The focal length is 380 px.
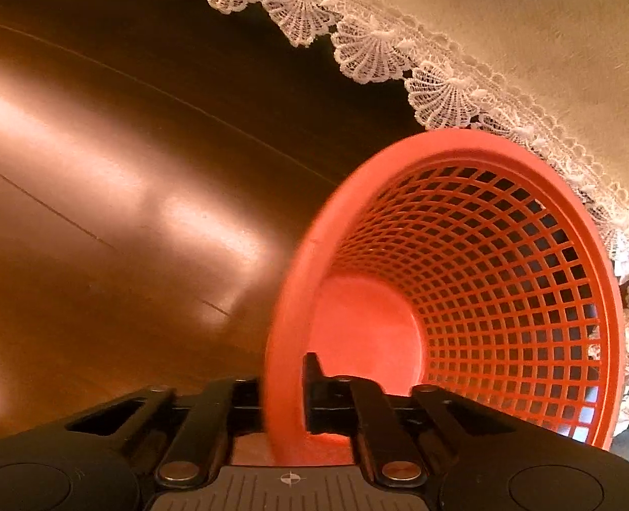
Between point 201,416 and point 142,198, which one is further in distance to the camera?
point 142,198

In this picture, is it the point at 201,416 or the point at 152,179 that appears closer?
the point at 201,416

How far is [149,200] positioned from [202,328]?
9.4cm

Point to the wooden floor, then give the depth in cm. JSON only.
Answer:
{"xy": [63, 173], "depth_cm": 21.0}

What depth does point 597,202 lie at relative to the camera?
15.3 centimetres

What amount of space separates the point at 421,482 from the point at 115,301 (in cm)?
24.1

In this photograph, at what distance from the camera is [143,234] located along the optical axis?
0.228m

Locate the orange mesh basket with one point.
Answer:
[467,285]

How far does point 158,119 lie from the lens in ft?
0.722

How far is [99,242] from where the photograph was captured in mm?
224

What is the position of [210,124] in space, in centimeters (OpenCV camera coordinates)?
(-6.6, -8.6, 22.8)

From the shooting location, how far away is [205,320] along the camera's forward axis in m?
0.244

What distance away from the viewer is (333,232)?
9.0cm

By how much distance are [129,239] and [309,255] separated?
0.185 m

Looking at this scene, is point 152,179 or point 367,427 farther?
point 152,179

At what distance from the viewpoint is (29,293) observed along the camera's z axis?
0.221 meters

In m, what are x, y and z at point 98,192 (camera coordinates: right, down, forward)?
(-0.141, -0.044, 0.217)

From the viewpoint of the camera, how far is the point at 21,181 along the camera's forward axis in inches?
8.07

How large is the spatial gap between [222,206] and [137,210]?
0.185ft
